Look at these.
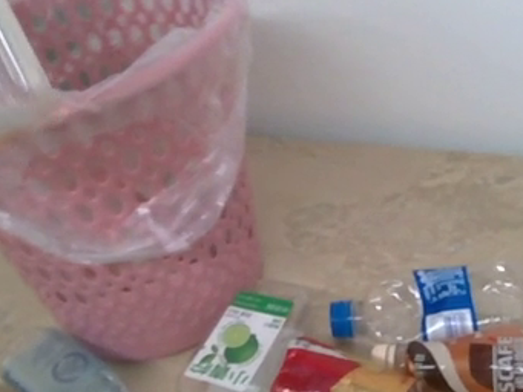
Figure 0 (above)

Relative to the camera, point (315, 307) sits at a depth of 0.527 meters.
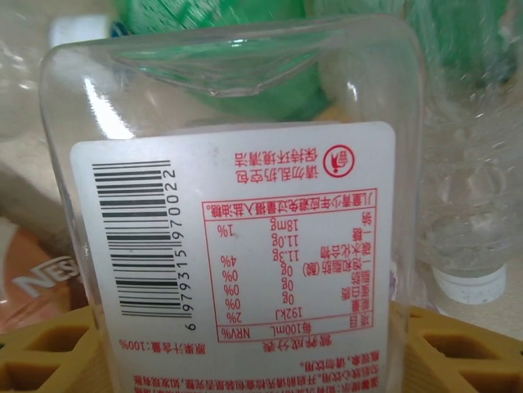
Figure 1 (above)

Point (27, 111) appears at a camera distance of 0.168 meters.
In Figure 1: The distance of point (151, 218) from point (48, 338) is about 0.039 meters.
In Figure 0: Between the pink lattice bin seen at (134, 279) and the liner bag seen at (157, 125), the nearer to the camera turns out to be the liner bag.
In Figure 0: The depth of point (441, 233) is 0.572 meters.
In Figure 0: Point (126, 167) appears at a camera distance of 0.377 meters.
